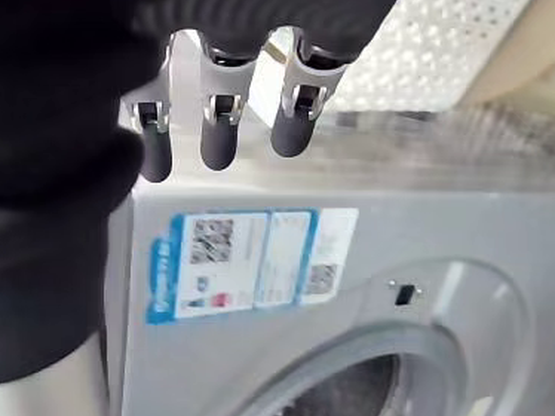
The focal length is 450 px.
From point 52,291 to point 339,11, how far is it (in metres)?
0.07

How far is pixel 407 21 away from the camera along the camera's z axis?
26.7 cm

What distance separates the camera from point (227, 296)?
0.927 ft

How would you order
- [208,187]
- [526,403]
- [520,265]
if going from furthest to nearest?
1. [526,403]
2. [520,265]
3. [208,187]

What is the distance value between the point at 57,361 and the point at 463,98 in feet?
1.04

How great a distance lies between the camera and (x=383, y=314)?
38.3 centimetres

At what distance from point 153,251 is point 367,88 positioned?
0.16 meters

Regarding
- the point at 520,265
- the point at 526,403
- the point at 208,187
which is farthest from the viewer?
the point at 526,403

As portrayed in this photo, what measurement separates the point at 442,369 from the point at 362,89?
1.031 ft

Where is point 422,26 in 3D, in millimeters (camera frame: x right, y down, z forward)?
(80, -102, 273)

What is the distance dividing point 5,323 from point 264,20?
0.06 meters

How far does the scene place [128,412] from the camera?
27.1cm

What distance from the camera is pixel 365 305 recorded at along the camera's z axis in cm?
36.5

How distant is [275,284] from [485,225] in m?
0.21

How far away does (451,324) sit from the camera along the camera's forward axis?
0.44 metres

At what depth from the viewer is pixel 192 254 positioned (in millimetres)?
258

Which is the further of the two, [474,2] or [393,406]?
[393,406]

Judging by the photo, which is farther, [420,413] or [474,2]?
[420,413]

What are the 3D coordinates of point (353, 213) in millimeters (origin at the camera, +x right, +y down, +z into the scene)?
(51, 4, 320)

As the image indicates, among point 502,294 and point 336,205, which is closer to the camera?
point 336,205

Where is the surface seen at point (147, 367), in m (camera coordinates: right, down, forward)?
(-0.080, 0.098, 0.267)

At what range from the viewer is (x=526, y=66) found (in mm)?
319

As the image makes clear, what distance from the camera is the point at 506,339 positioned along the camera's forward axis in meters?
0.51
